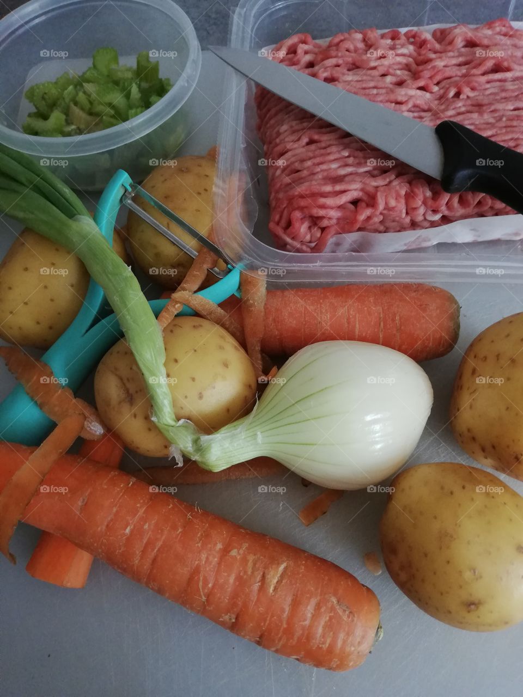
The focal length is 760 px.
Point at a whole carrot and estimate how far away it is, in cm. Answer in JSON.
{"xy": [213, 564], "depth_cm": 31.4}
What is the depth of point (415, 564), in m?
0.30
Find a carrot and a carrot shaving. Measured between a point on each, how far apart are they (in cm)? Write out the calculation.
Carrot: pixel (360, 318), depth: about 35.2 cm
Carrot shaving: pixel (206, 475), depth: about 33.7 cm
Offset across the image: about 9.9 cm
Depth offset = 35.2 - 33.7 = 1.5 cm
Straight-line distance = sqrt(offset across the image^2 + depth offset^2) = sqrt(9.9^2 + 1.5^2) = 10.0 cm
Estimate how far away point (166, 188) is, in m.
0.35
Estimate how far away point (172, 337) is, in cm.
31.9
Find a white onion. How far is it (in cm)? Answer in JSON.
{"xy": [333, 416], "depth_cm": 30.7}
